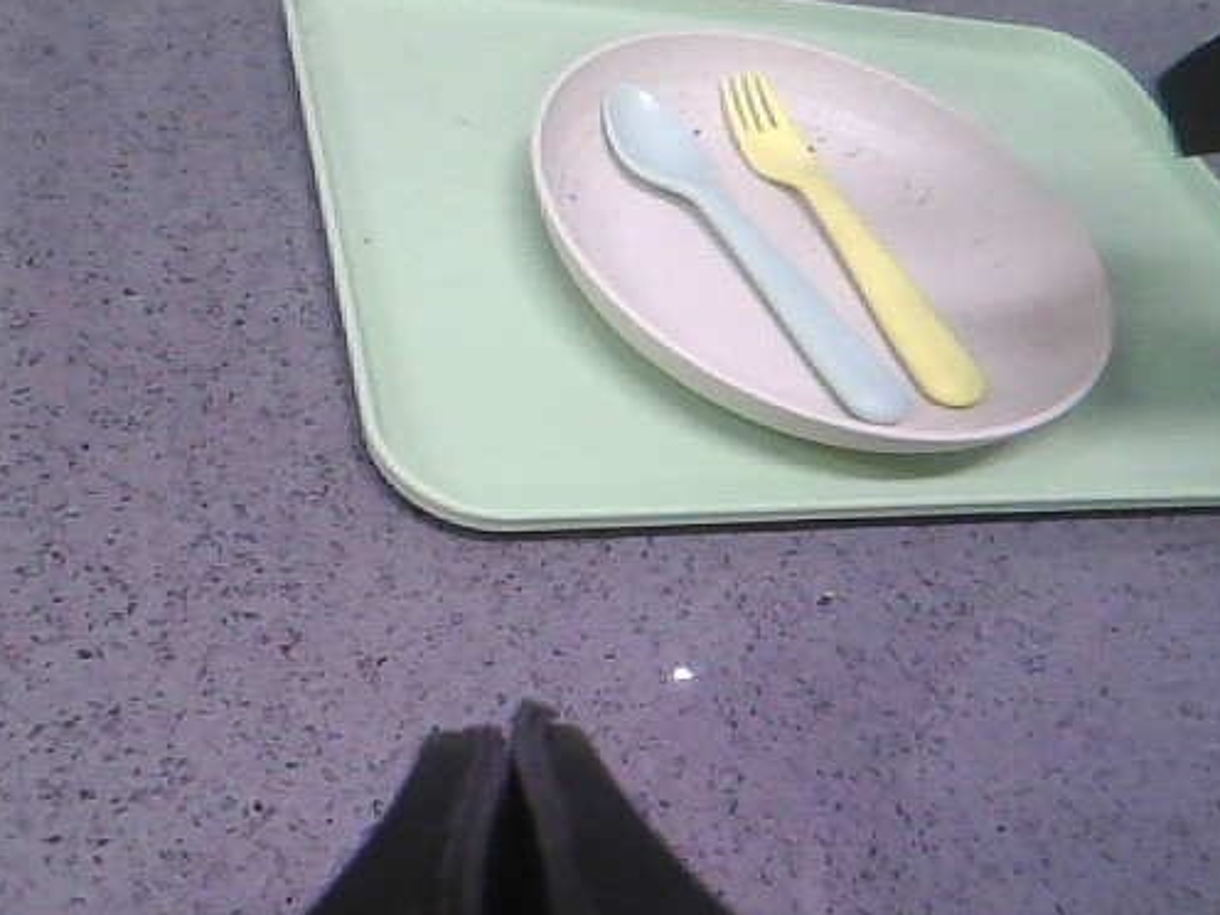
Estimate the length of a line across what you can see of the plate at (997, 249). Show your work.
Physical span ≈ 19.6 cm
Edges: (542, 109), (1092, 384)
Span in the image = √((1092 − 542)² + (384 − 109)²) = 615 px
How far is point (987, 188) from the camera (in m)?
0.439
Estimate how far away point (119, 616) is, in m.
0.282
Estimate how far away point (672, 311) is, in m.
0.382
